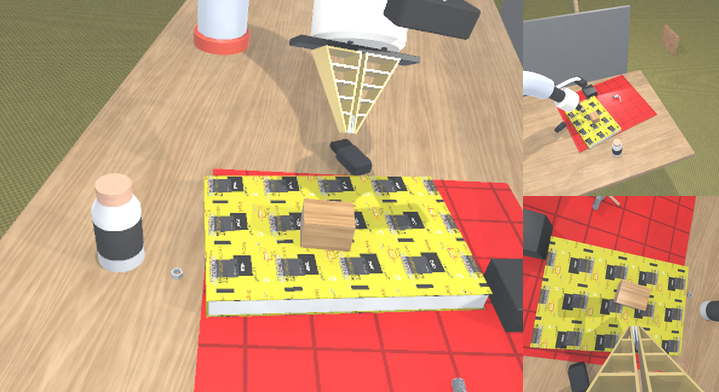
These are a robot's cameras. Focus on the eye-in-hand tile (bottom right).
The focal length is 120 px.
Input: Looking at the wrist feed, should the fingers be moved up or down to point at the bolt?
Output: Up
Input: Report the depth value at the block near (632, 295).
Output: 0.175 m
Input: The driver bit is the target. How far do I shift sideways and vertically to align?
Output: 0.030 m to the left, 0.129 m up
